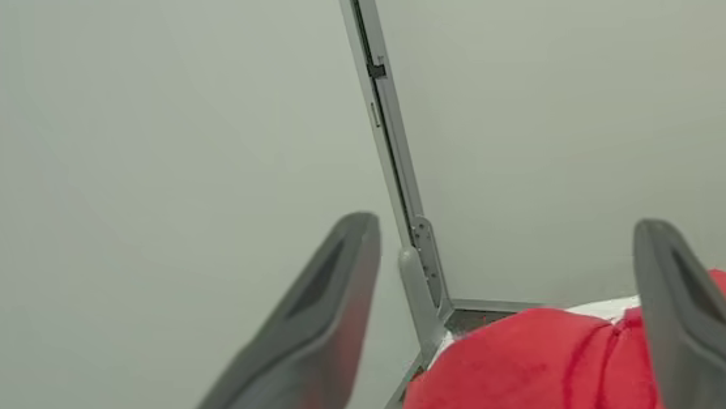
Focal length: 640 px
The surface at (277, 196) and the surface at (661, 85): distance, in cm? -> From the surface at (277, 196) to the surface at (661, 85) it is 48.9 centimeters.
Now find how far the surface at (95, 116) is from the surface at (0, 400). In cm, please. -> The surface at (0, 400) and the surface at (95, 116) are 21.2 centimeters apart.
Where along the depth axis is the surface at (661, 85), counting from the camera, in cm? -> The estimated depth of the surface at (661, 85) from the camera is 76.1 centimeters.
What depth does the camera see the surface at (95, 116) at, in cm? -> The surface at (95, 116) has a depth from the camera of 53.5 centimeters.
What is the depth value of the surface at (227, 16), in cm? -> The surface at (227, 16) sits 65.5 centimeters from the camera.
